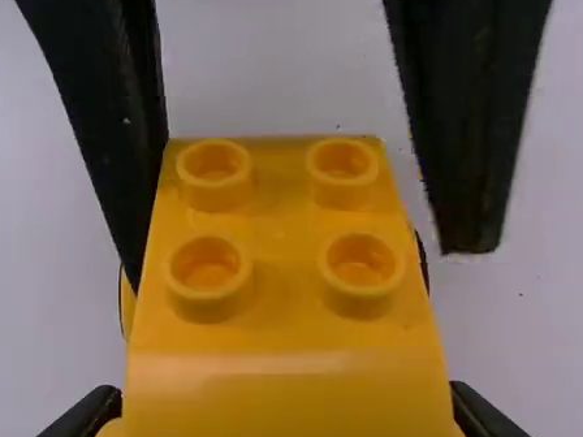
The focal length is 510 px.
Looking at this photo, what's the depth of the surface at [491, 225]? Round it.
Roughly 8 cm.

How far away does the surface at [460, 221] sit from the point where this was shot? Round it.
Roughly 9 cm.

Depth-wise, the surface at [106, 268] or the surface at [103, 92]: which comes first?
The surface at [103, 92].

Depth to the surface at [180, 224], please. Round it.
Roughly 7 cm.

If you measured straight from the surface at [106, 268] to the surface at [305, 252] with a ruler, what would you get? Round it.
Roughly 8 cm.

